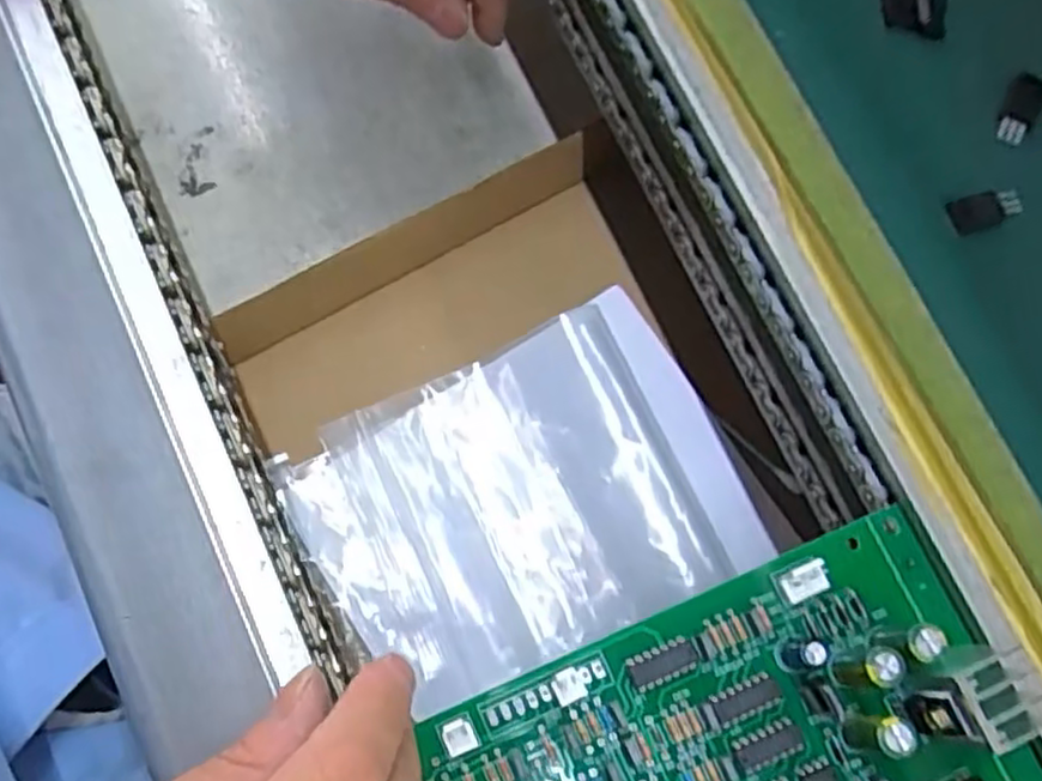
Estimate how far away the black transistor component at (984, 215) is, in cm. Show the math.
Edge pixels: (949, 221), (1021, 200)
Physical span ≈ 2.2 cm
Span in the image = sqrt((1021 - 949)^2 + (221 - 200)^2) = 75 px
Focal length ≈ 840 px
Distance = focal length * physical span / span in the image = 840 * 2.2 / 75 = 24.6 cm
